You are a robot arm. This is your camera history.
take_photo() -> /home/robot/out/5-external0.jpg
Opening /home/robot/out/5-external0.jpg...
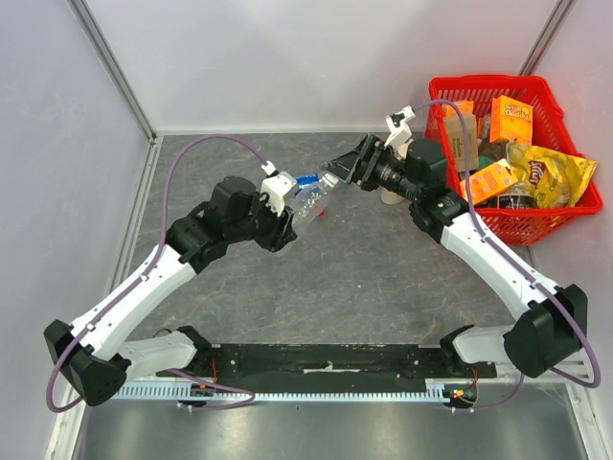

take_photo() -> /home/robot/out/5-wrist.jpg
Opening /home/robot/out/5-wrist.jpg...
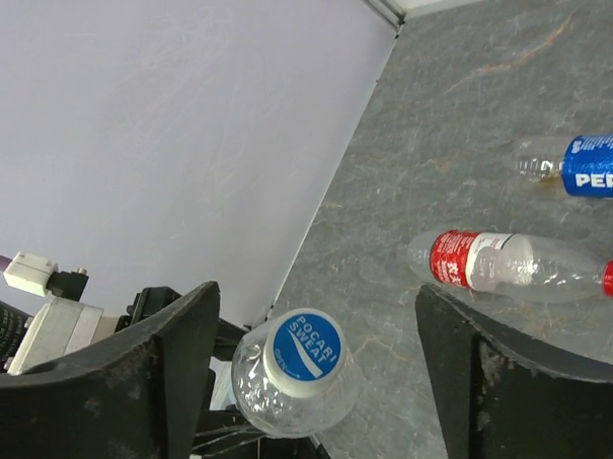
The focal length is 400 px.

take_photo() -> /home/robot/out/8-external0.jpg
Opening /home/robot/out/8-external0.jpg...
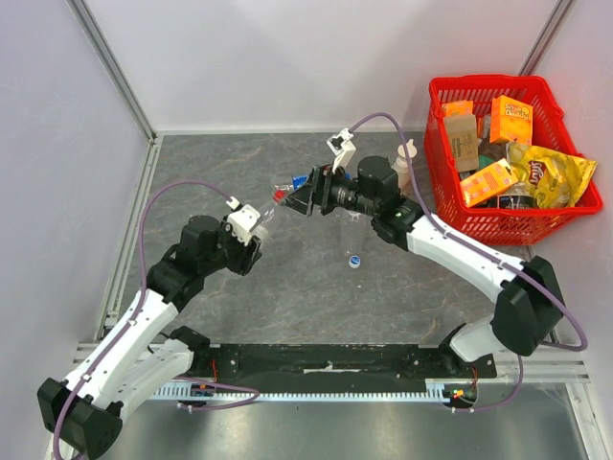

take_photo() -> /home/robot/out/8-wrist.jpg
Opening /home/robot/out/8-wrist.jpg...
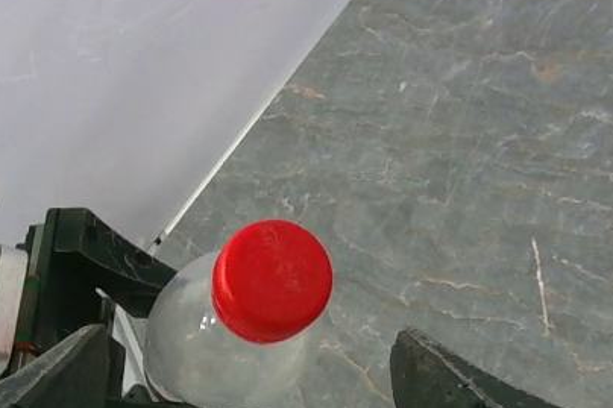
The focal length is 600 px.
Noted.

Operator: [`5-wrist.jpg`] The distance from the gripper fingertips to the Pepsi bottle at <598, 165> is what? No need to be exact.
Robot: 316 millimeters
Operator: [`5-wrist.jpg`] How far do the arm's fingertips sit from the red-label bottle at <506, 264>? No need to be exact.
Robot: 290 millimeters
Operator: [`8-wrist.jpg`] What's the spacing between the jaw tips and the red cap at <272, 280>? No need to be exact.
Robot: 18 millimeters
